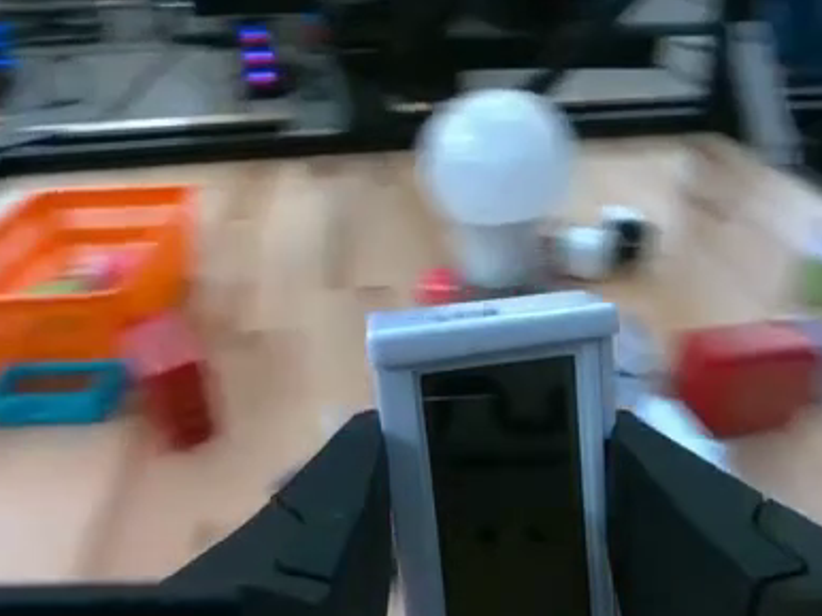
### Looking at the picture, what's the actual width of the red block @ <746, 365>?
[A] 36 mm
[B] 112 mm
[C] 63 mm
[C] 63 mm

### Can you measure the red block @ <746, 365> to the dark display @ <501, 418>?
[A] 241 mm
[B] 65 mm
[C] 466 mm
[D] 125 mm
[A] 241 mm

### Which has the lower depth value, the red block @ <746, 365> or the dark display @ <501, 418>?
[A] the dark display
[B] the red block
[A] the dark display

